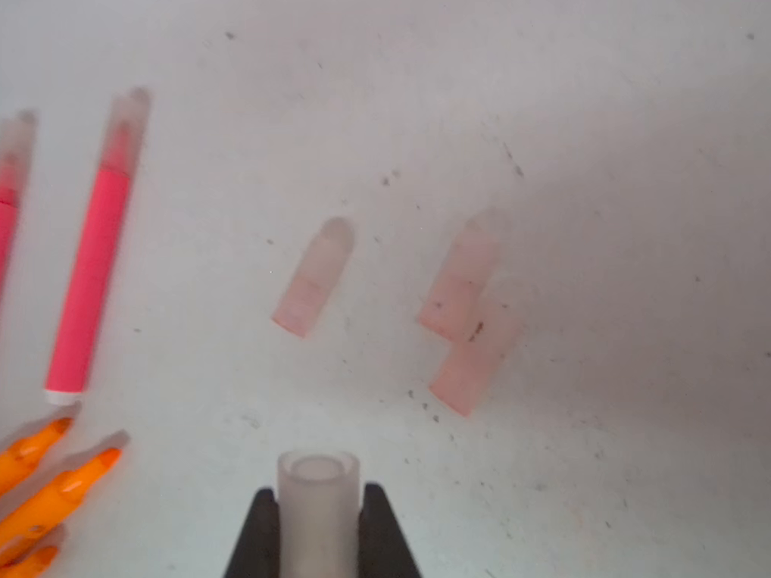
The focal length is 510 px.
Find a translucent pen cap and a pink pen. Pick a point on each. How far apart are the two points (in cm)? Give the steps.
Translucent pen cap: pixel (16, 129), depth ≈ 28.0 cm
Pink pen: pixel (71, 360), depth ≈ 21.9 cm
Offset across the image ≈ 11.9 cm
Depth offset = 28.0 − 21.9 = 6.1 cm
Straight-line distance = √(offset across the image² + depth offset²) = √(11.9² + 6.1²) = 13.4 cm
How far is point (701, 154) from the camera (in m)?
0.172
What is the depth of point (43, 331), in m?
0.241
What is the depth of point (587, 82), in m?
0.190
